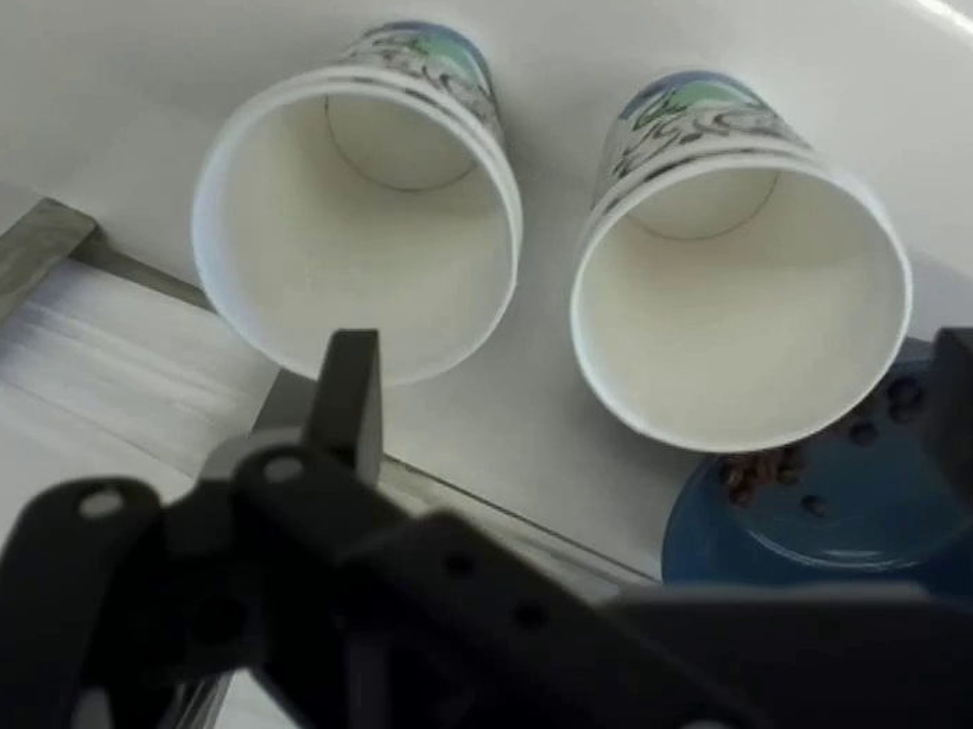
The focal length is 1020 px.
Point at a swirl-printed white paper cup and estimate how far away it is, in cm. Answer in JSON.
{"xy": [743, 285], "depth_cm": 34.6}
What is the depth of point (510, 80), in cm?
37.0
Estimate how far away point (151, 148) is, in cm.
39.5
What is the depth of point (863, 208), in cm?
25.6
